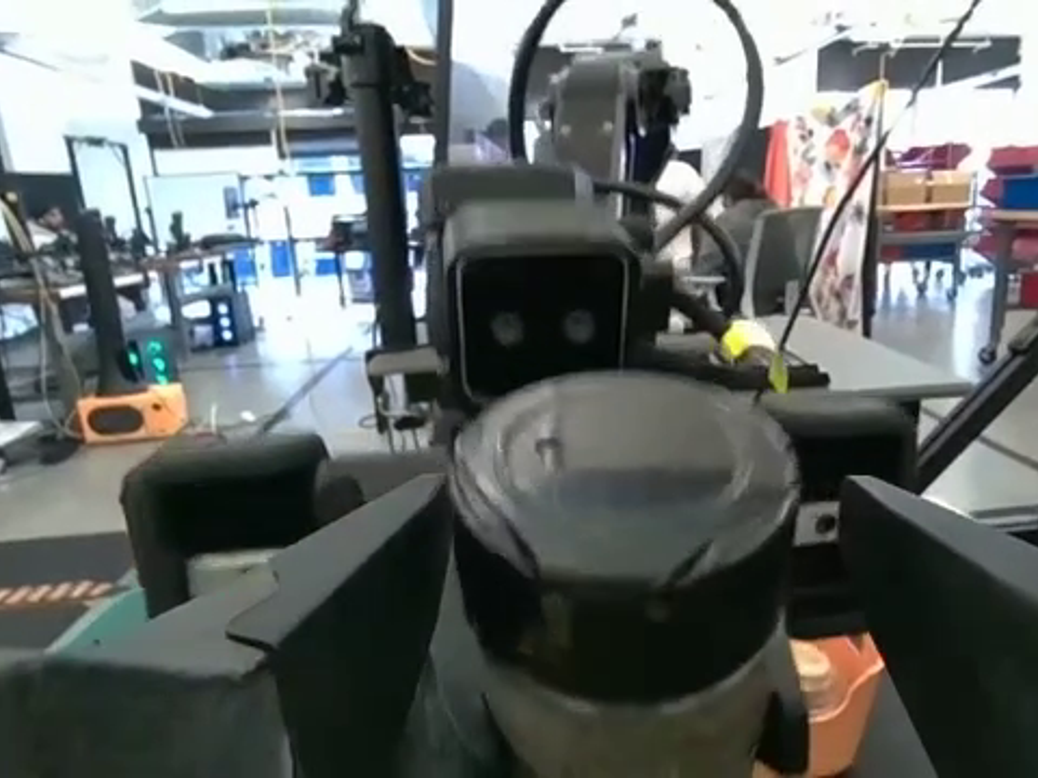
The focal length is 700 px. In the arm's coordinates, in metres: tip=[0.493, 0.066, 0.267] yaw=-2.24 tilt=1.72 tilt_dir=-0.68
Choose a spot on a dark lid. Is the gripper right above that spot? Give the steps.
Dark lid: at (619, 502)
Going straight down, the gripper lands at: (646, 518)
Error right in the image ≈ -0.004 m
Error up in the image ≈ -0.020 m, ignoring height (the point only appears above the landing spot because of the viewpoint)
Image right, in the arm's axes = (cos(yaw), sin(yaw)) = (cos(-2.24), sin(-2.24)) = (-0.620, -0.784)
Image up, in the arm's axes = (-sin(yaw), cos(yaw)) = (0.784, -0.620)
Move = error right * image right + error up * image up = -0.004 * (-0.620, -0.784) + (-0.020) * (0.784, -0.620) = (-0.013, 0.016) m
Goal = tip + move = (0.493, 0.066) + (-0.013, 0.016) = (0.480, 0.082) m
Length of the move = sqrt((-0.013)^2 + 0.016^2) = 0.021 m
Lined up (within 0.02 m)? 0.021 >= 0.02, so no
